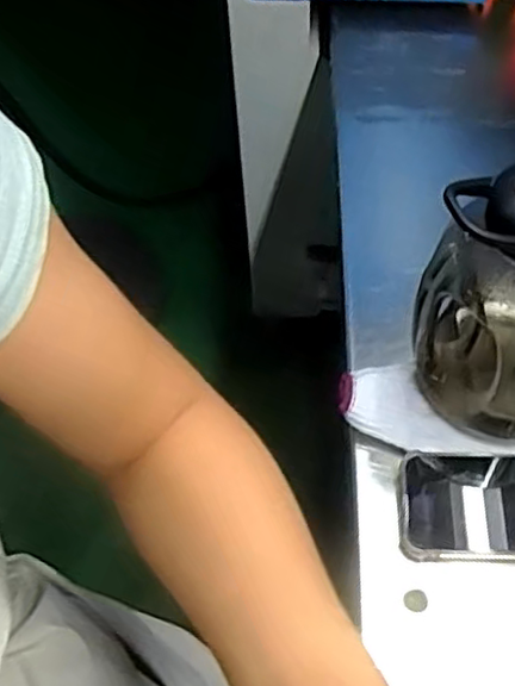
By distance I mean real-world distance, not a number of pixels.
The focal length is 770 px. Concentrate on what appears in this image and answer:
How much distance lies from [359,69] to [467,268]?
1.122 ft

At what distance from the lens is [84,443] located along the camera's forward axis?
1.075 ft

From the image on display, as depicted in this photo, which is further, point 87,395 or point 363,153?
point 363,153

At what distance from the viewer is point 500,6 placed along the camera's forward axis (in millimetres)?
759

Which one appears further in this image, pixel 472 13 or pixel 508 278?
pixel 472 13

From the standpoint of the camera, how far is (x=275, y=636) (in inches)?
10.86

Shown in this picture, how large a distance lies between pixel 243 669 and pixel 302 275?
825mm

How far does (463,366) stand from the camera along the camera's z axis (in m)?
0.555

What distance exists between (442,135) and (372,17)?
151 millimetres

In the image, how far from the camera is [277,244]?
106.7cm

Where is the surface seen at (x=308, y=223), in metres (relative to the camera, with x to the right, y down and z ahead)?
(0.067, -0.155, 0.998)

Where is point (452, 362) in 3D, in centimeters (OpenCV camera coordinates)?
(14.3, 1.4, 55.5)

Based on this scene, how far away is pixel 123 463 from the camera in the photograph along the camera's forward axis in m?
0.333

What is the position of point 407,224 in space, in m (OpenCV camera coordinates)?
(0.128, -0.101, 0.647)

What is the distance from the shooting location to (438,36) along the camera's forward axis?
73.6 centimetres

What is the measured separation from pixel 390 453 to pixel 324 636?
0.266 metres

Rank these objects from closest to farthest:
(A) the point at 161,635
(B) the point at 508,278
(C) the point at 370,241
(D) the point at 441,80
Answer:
(B) the point at 508,278 → (A) the point at 161,635 → (C) the point at 370,241 → (D) the point at 441,80

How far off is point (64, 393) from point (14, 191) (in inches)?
3.76

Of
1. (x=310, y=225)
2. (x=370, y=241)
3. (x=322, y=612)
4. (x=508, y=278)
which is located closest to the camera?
(x=322, y=612)

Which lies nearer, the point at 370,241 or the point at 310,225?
the point at 370,241

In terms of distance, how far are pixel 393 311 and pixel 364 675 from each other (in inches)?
14.35

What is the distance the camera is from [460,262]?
456mm

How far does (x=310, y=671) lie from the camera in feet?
0.864
